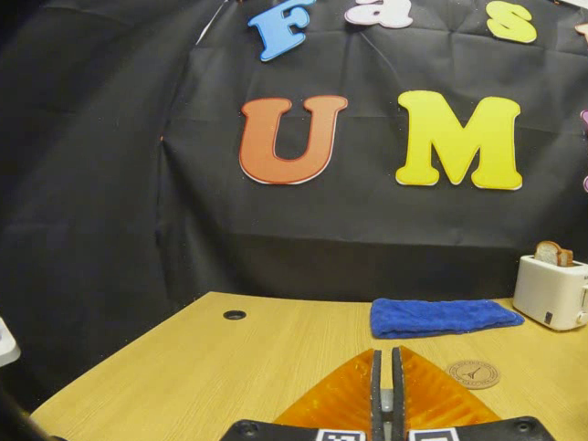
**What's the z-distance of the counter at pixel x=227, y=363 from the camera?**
The depth is 41.3 centimetres.

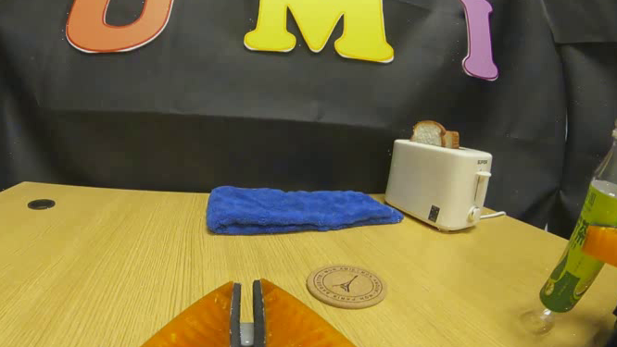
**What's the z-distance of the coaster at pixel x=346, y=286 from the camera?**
The depth is 29.7 centimetres.

